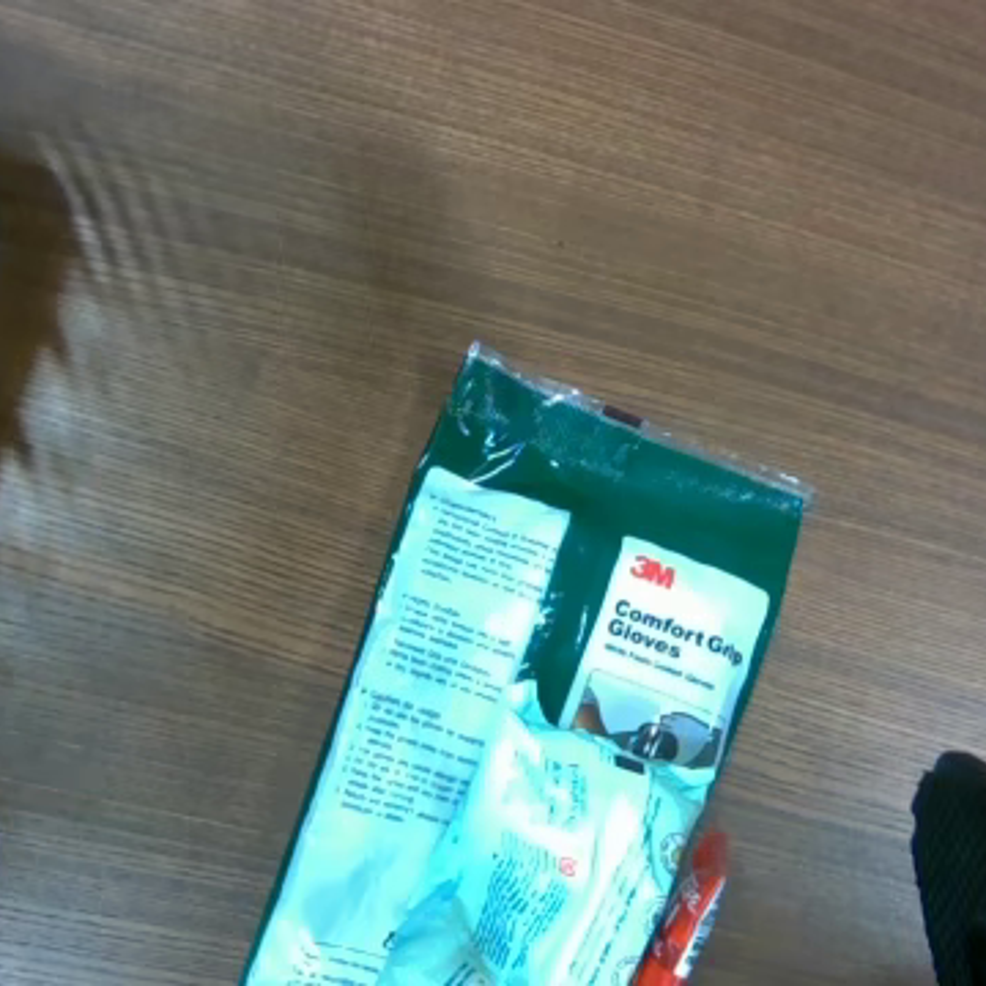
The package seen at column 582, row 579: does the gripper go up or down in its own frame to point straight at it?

down

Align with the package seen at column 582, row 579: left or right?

right

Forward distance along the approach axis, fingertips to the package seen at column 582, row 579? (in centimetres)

18.6

